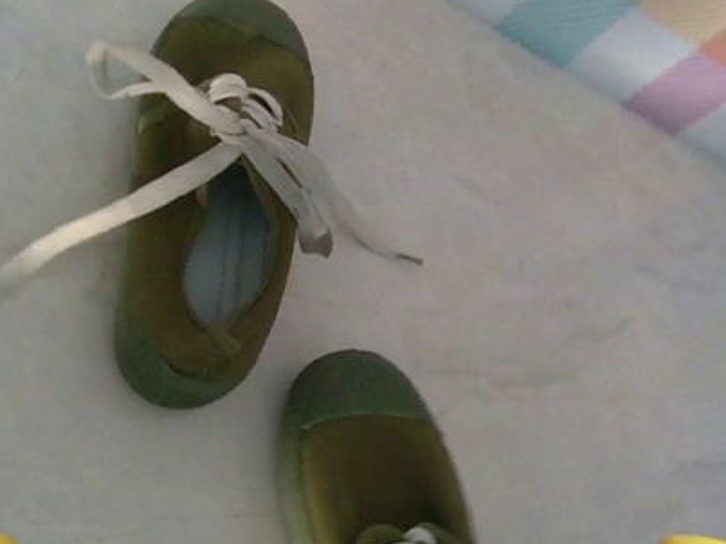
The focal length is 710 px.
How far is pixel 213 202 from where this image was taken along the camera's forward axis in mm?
359

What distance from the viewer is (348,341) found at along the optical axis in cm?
42.2

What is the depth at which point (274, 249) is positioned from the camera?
348 mm

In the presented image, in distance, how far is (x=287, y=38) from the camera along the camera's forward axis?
0.435 meters

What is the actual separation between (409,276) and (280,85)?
14.9cm

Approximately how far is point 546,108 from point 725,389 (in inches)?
11.69

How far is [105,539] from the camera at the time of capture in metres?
0.304

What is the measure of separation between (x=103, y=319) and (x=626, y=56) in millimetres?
560

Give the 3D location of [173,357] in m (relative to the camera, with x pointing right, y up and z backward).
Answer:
(-0.082, -0.037, -0.300)

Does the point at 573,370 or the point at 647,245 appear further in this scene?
the point at 647,245

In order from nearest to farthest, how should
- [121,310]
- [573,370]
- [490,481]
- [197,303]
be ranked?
[121,310] < [197,303] < [490,481] < [573,370]

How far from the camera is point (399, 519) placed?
1.135 ft

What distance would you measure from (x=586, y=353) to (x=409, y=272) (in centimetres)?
16.9

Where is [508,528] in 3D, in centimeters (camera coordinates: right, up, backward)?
(9.0, -15.9, -43.5)

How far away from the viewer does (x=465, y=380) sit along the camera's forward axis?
1.520ft

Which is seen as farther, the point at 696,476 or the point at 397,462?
the point at 696,476

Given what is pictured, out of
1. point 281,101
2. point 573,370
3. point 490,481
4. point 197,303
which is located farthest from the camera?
point 573,370

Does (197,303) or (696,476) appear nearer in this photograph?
(197,303)

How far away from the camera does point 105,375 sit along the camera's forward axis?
33.3cm

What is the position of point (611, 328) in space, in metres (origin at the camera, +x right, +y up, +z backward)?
(0.199, -0.046, -0.575)

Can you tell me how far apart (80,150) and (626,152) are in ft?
1.713

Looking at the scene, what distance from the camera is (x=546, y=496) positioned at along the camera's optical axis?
1.522 feet

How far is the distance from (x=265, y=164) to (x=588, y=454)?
32.0 cm
